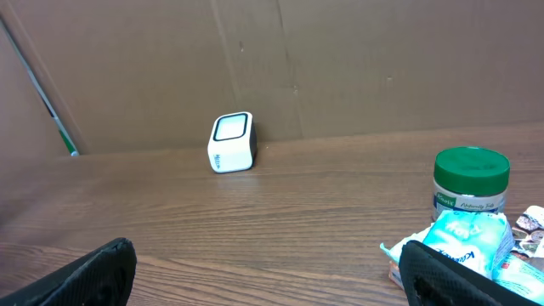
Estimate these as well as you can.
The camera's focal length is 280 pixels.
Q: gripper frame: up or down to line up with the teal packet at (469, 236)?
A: down
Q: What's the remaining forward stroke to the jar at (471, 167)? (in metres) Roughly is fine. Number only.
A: 0.18
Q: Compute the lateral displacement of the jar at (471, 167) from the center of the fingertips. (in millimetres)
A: 208 right
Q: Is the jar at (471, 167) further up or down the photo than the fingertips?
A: up
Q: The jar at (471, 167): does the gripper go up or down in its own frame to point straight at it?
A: down
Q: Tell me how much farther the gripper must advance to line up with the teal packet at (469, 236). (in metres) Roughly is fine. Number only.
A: 0.10
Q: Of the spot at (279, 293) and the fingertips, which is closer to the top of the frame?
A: the fingertips
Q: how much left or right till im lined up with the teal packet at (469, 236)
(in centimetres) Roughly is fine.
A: 16 right
